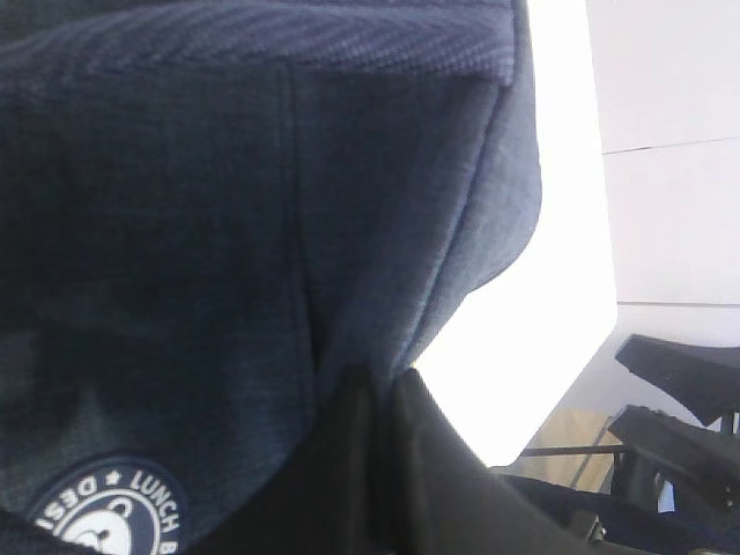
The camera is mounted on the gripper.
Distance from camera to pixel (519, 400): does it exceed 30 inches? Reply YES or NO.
NO

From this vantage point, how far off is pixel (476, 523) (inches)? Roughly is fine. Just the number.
3

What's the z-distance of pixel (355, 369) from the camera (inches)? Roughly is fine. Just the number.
5

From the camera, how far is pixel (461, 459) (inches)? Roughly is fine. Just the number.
3

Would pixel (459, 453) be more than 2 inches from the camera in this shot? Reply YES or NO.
YES

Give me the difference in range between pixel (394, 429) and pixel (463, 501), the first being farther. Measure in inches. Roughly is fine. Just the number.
1

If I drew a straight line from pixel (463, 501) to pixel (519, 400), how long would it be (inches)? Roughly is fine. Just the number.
20

